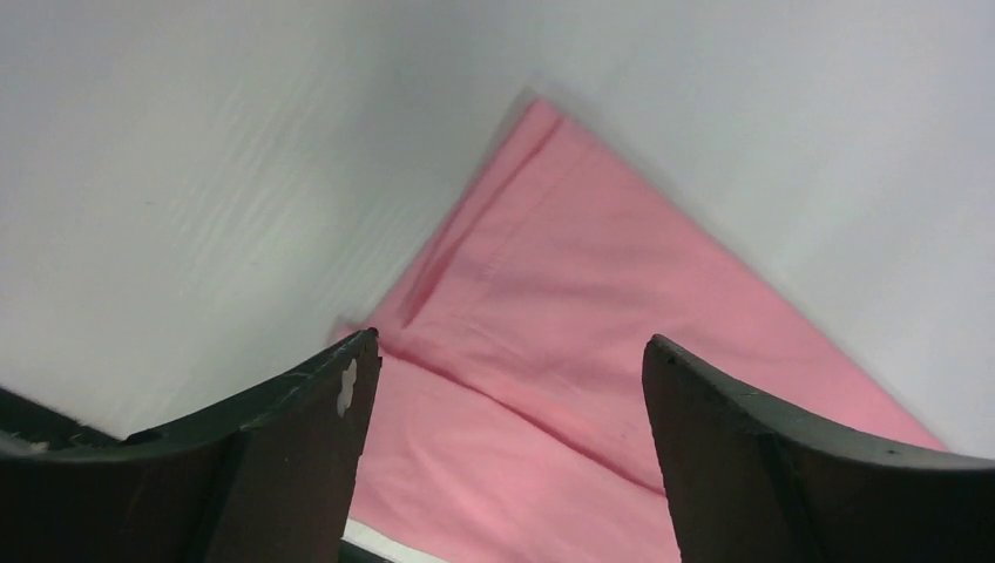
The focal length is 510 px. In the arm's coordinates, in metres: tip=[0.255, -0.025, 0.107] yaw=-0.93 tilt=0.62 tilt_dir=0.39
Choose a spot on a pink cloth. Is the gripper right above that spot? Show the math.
Pink cloth: pixel (568, 266)
Spot straight below the gripper: (471, 270)
Error right in the image ≈ 0.047 m
Error up in the image ≈ 0.000 m
Image right, in the arm's axes = (cos(yaw), sin(yaw)) = (cos(-0.93), sin(-0.93)) = (0.598, -0.802)
Image up, in the arm's axes = (-sin(yaw), cos(yaw)) = (0.802, 0.598)
Move = error right × image right + error up × image up = 0.047 × (0.598, -0.802) + 0.000 × (0.802, 0.598) = (0.028, -0.038) m
Goal = tip + move = (0.255, -0.025) + (0.028, -0.038) = (0.283, -0.063) m
Length of the move = √(0.028² + (-0.038)²) = 0.047 m
Lined up (within 0.02 m)? 0.047 ≥ 0.02, so no
